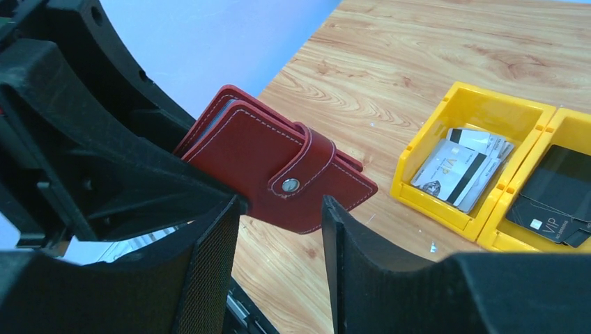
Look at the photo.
(1) How far apart are the fingertips and the round metal snap, in cm? Leave out the unit.
Solution: 1.4
(2) quick check: the yellow bin at (481, 109) left or right of the tool tip
Solution: right
